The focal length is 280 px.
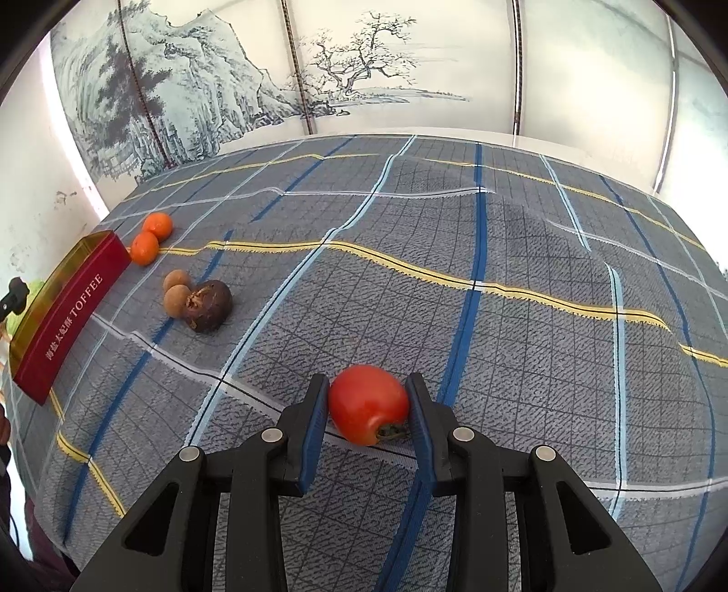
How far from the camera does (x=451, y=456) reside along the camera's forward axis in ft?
0.227

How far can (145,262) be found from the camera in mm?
234

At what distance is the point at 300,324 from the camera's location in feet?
0.491

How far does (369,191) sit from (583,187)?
10.90 inches

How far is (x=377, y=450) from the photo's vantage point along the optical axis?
0.360 ft

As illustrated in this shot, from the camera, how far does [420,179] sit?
0.874 feet

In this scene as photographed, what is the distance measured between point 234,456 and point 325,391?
0.045 m

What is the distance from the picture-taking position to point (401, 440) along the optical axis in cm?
11.1

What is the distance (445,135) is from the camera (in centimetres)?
39.2

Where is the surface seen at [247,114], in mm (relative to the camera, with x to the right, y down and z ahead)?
(-302, -498, 547)

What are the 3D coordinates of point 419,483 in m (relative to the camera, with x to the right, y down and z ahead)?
(0.023, 0.072, 0.098)

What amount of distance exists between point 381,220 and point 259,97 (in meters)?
0.601

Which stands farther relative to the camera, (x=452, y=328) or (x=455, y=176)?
(x=455, y=176)

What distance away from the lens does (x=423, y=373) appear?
13.0 cm

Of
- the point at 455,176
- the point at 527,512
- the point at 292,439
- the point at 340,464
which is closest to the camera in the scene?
the point at 527,512

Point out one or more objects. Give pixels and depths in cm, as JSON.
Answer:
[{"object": "red tomato", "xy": [366, 403], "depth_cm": 9.7}]

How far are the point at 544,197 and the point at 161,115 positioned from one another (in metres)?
0.942
